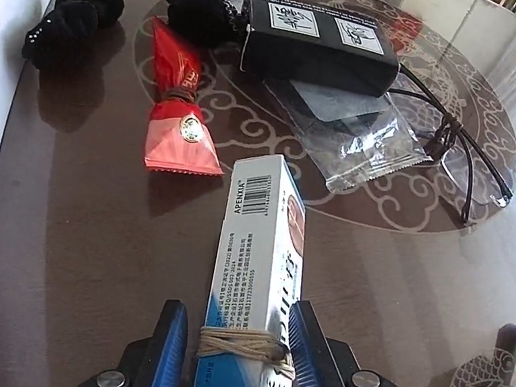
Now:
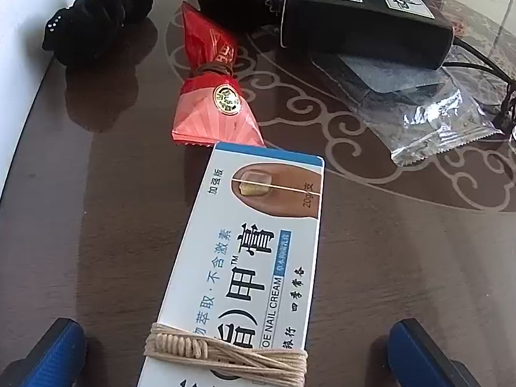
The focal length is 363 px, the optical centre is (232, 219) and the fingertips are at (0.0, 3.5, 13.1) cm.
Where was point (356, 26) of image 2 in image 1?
[310, 55]
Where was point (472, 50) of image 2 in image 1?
[415, 80]
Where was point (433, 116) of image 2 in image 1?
[368, 146]
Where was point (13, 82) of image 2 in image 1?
out of view
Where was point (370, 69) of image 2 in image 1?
[317, 97]
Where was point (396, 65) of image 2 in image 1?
[342, 93]
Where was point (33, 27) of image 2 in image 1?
[12, 31]
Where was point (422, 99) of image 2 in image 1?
[361, 129]
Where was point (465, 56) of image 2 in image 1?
[408, 84]
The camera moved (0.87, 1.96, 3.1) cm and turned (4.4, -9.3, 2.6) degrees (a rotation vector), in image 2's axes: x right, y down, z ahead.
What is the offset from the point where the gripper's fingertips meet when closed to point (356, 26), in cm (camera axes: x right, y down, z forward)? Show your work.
Match in image 1: (310, 55)
Lens distortion: too large to triangulate
Depth by eye ~ 17.1 cm
Right of the camera ~ 6.8 cm
Down from the camera ~ -10.6 cm
From the fingertips = (right, down, depth) - fingertips = (6.8, -10.6, 17.1) - (0.0, 3.5, 13.1) = (6.8, -14.1, 4.0) cm
Between the fingers? no
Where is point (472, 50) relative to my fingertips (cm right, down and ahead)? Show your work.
Match in image 1: (415, 80)
Lens distortion: too large to triangulate
Depth by eye ~ 18.7 cm
Right of the camera ~ 16.3 cm
Down from the camera ~ -11.5 cm
From the fingertips = (right, down, depth) - fingertips = (16.3, -11.5, 18.7) - (0.0, 3.5, 13.1) = (16.3, -15.0, 5.6) cm
Between the fingers? no
